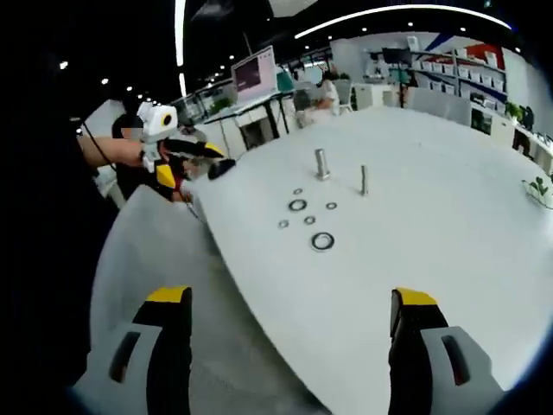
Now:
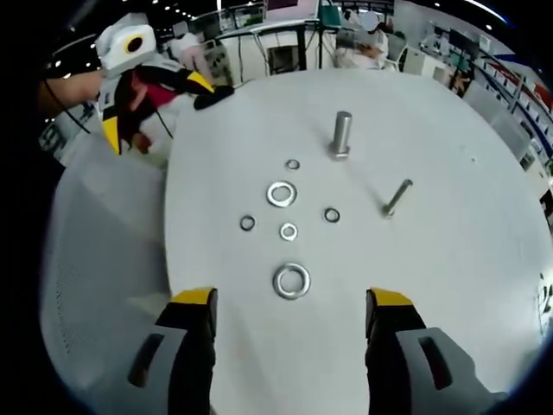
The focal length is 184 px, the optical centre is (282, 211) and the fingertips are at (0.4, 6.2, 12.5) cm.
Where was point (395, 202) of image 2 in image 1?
[363, 182]
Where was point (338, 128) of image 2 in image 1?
[319, 162]
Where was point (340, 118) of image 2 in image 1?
[317, 155]
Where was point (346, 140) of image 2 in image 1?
[326, 166]
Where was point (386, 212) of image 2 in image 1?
[363, 192]
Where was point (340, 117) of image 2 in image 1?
[317, 154]
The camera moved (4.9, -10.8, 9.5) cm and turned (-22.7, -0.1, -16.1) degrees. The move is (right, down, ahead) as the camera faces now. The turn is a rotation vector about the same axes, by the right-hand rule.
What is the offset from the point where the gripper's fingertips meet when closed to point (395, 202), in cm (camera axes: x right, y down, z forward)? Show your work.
In image 1: (363, 182)
Lens distortion: large, but it mostly cancels out here
With the camera's turn undone = (363, 182) rotated by (22.7, 0.1, 16.1) degrees = (390, 128)
Disparity in y = 128 - 202 = -74 px
Pixels from centre = 128 - 211 = -83 px
Depth = (focal length * move down - pixels from centre * move ahead) / disparity = (184 * (-10.8) - (-83) * 9.5) / (-74) = (-1987.2 - (-788.5)) / (-74) = -1198.7 / (-74) = 16.2 cm
Right of the camera ~ 11.5 cm
Down from the camera ~ -0.9 cm
From the fingertips = (right, down, depth) - fingertips = (11.5, -0.9, 16.2) - (0.4, 6.2, 12.5) = (11.1, -7.1, 3.7) cm
Between the fingers? no
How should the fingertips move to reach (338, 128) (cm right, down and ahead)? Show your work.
In image 1: (319, 162)
Lens distortion: too large to triangulate
Estimated depth ~ 19.2 cm
Right of the camera ~ 6.5 cm
Down from the camera ~ -9.7 cm
From the fingertips = (right, down, depth) - fingertips = (6.5, -9.7, 19.2) - (0.4, 6.2, 12.5) = (6.1, -15.9, 6.7) cm
Between the fingers? no
